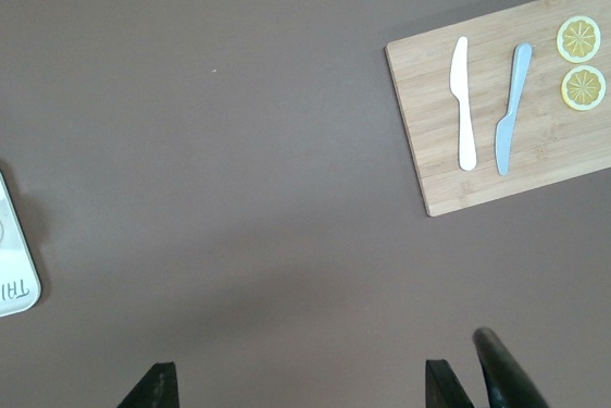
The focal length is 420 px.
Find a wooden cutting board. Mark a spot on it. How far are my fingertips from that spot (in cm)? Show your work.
Where the fingertips would meet: at (301, 367), depth ≈ 16.4 cm
Wooden cutting board: at (544, 169), depth ≈ 56.6 cm
Ahead = object depth - fingertip depth = 56.6 - 16.4 = 40.2 cm
Right of the fingertips ≈ 30.2 cm
Down from the fingertips ≈ -12.0 cm
Straight-line distance = √(ahead² + right² + down²) = √(40.2² + 30.2² + (-12.0)²) = 51.7 cm
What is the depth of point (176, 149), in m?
0.572
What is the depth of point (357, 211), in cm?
58.5
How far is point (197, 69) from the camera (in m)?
0.560
